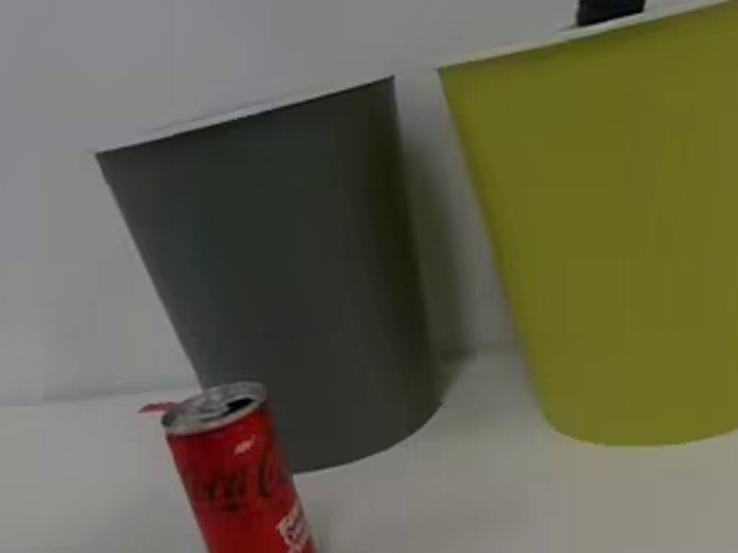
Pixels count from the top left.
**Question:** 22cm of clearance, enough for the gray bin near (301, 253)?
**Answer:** Yep.

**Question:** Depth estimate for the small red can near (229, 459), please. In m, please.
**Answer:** 0.414m.

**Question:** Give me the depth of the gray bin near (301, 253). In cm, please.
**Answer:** 52.1cm.

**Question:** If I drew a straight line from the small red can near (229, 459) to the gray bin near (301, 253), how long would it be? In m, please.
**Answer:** 0.158m.

